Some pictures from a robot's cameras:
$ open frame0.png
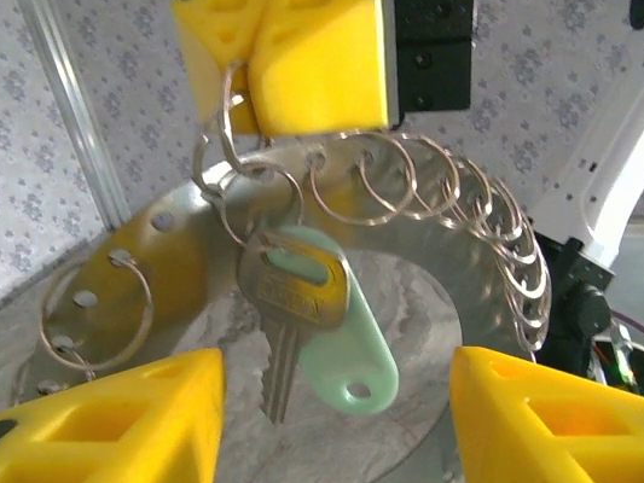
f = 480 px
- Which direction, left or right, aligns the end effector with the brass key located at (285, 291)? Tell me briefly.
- Left, judging by the image.
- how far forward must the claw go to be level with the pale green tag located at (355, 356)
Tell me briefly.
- 8 mm in the pointing direction.
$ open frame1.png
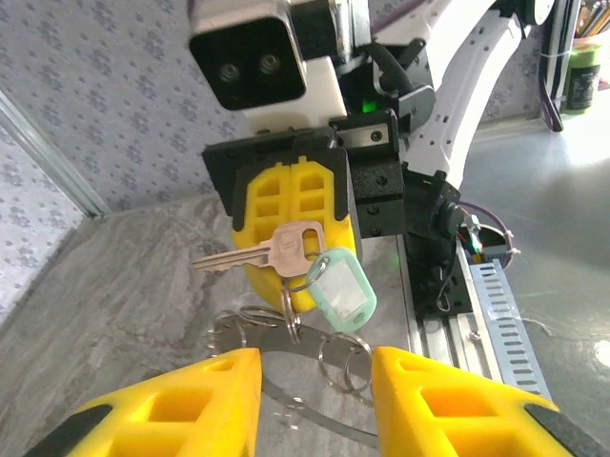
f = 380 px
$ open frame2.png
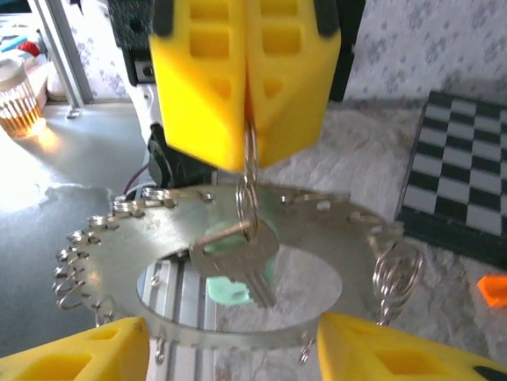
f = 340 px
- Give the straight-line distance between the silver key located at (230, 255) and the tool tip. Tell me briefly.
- The fingertips are 22 mm from the silver key located at (230, 255).
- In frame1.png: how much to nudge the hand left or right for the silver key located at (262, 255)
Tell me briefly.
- 20 mm to the left, more or less.
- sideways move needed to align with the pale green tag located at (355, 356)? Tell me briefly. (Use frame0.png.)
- Should be 4 mm to the right.
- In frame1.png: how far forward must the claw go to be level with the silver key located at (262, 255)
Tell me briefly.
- That'd be 59 mm.
